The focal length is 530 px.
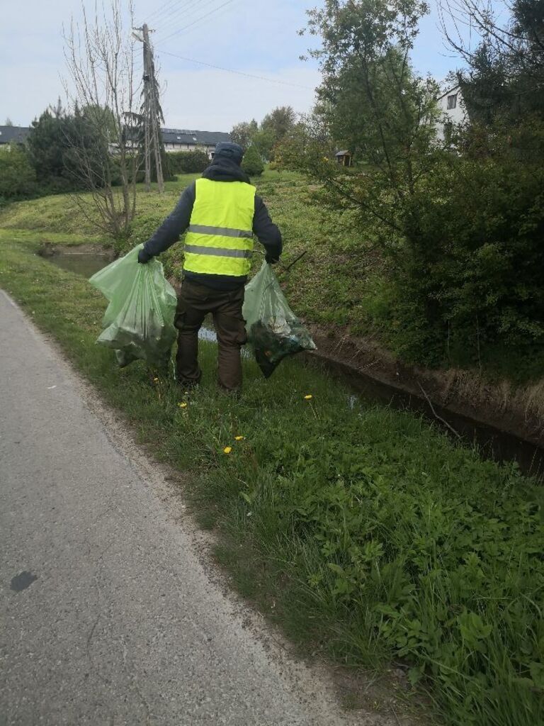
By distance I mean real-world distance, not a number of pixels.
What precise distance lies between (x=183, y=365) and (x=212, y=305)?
0.64 m

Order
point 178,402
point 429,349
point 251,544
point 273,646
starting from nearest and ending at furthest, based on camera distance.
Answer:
point 273,646 < point 251,544 < point 178,402 < point 429,349

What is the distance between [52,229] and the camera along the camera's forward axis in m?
26.0

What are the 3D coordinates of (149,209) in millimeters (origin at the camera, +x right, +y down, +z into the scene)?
(-5158, -6437, 22391)

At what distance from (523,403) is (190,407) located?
344 cm

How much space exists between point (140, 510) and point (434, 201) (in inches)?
170

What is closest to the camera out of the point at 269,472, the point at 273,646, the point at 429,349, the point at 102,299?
the point at 273,646

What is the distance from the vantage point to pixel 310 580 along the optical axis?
2.34m

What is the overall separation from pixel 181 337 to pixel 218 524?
220cm

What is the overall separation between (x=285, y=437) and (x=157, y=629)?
5.70 ft

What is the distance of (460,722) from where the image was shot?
1.73 m

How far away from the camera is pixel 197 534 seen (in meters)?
2.90

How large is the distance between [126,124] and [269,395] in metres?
10.1

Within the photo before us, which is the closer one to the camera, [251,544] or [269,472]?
[251,544]

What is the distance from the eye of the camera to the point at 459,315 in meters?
5.77

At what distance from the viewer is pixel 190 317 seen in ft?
15.4

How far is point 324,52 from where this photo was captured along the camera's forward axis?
6344mm

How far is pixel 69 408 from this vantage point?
15.4 feet

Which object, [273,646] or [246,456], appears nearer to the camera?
[273,646]

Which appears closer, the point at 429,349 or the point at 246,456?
the point at 246,456

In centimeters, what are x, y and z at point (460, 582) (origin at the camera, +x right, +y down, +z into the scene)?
(79, 91, 222)

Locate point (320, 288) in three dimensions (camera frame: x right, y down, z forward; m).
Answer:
(0.82, -1.26, 9.01)

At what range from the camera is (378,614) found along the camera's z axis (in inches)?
85.2
